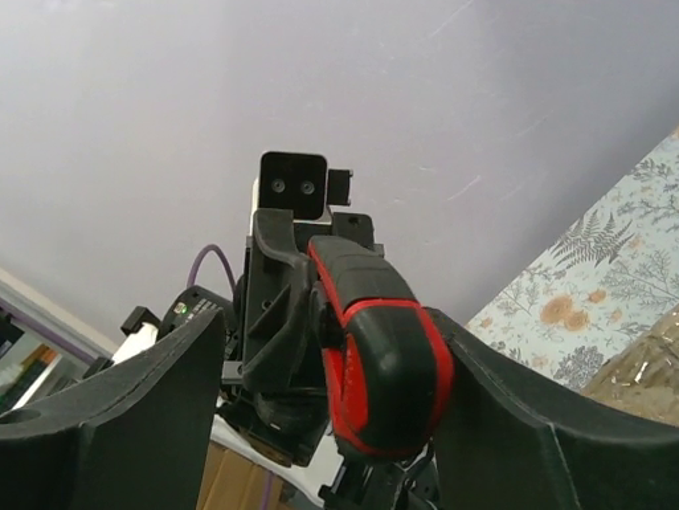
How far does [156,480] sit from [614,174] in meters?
0.83

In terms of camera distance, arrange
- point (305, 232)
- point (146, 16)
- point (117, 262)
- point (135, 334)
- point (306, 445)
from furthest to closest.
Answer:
1. point (117, 262)
2. point (146, 16)
3. point (135, 334)
4. point (306, 445)
5. point (305, 232)

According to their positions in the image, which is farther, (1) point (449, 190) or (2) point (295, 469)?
(1) point (449, 190)

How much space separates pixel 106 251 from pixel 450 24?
57.8 centimetres

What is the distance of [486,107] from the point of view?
729 mm

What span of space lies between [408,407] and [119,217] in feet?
2.39

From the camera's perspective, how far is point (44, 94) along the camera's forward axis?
26.55 inches

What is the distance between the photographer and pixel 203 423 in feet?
0.40

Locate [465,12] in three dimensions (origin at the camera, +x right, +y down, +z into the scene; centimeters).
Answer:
(16.5, -31.9, 68.3)

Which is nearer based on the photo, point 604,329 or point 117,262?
point 604,329

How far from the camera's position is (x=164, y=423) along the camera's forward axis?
0.09 m

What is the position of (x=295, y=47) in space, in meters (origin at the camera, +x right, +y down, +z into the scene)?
(-0.058, -0.273, 0.680)

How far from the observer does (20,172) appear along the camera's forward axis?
27.80 inches

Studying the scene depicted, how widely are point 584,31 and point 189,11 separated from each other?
1.722 ft

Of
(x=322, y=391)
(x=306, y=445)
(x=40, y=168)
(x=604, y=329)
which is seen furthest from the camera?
(x=40, y=168)

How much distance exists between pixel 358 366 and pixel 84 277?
2.520 feet

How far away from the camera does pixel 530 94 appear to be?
0.73m

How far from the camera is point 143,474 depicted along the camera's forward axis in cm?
8.3

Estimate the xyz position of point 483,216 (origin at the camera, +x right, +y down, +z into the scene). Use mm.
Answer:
(215, -57, 783)

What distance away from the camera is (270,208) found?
31.9cm

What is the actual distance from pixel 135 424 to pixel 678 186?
728 mm

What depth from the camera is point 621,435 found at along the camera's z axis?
66mm

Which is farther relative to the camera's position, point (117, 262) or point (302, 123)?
point (117, 262)
